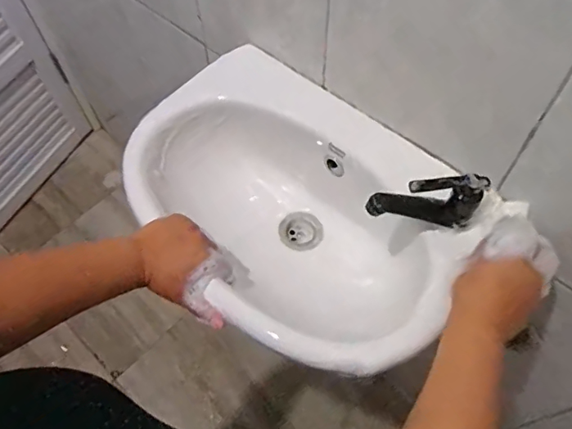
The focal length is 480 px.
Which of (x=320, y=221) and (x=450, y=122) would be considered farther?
(x=320, y=221)

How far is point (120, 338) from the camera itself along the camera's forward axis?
1.247 meters

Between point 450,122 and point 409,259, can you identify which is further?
point 409,259

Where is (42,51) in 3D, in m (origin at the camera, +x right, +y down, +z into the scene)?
(-0.694, -0.466, 1.360)

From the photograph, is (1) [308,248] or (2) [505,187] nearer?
(2) [505,187]

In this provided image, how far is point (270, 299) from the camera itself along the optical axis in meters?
0.682

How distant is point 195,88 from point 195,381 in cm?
85.3

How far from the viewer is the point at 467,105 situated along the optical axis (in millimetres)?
489

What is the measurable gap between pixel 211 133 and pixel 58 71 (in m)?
1.015

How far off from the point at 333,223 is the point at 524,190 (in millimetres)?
244

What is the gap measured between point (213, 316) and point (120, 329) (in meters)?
0.855

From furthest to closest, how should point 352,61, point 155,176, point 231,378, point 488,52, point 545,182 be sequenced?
point 231,378 → point 155,176 → point 352,61 → point 545,182 → point 488,52

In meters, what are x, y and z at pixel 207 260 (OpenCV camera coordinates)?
(-0.081, 0.048, 0.498)

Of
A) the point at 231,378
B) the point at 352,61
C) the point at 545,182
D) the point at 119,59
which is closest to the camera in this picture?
the point at 545,182

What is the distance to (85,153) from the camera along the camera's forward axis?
5.481ft

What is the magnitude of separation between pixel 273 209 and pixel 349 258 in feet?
0.416

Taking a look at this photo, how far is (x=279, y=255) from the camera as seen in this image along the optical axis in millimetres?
688

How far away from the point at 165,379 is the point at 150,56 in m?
0.982

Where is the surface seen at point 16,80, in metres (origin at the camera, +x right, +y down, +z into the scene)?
(-0.769, -0.382, 1.359)

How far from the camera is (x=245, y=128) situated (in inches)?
26.18

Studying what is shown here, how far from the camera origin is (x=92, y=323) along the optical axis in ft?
3.936

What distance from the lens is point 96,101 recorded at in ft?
5.148

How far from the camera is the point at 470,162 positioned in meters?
0.529
